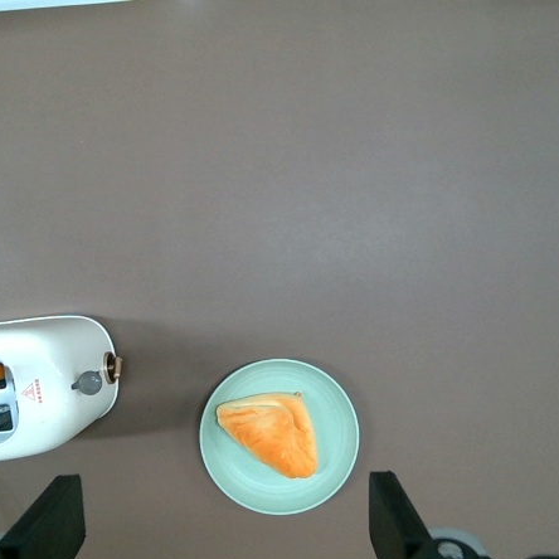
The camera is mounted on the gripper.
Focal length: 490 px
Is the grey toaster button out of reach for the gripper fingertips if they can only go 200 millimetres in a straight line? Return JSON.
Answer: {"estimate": true}
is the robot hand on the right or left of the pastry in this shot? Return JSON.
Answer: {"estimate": "left"}
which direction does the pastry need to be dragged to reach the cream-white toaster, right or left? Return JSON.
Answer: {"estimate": "left"}
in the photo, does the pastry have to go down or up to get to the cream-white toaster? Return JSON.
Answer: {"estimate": "up"}
